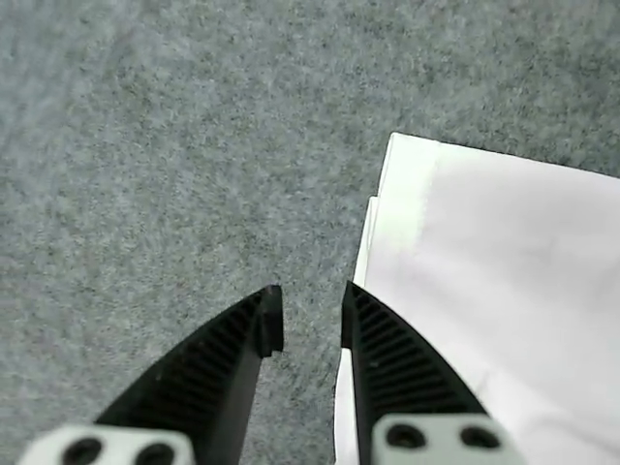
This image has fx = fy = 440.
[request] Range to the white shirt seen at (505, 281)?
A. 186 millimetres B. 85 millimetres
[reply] A
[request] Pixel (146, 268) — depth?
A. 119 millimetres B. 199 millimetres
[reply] B
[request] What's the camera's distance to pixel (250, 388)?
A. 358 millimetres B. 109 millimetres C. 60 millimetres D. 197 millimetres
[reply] B
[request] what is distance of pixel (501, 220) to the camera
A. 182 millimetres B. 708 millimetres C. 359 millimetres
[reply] A
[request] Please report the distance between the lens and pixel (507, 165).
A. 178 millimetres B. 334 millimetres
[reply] A
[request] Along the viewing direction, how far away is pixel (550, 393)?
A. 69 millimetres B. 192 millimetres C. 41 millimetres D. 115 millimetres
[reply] B
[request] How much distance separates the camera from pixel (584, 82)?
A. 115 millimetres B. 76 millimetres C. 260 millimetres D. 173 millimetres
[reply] D
